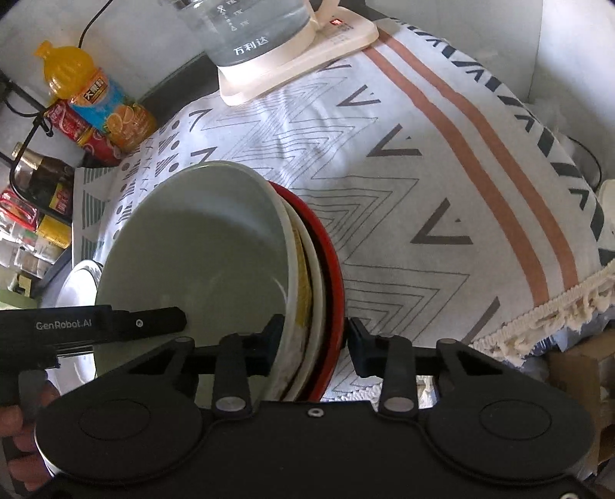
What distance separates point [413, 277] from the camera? 19.3 centimetres
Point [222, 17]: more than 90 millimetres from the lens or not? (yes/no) yes
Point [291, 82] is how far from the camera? 31.5 centimetres
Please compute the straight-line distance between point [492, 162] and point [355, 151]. 12.1 centimetres
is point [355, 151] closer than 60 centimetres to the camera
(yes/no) yes
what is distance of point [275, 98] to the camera 31.4 centimetres
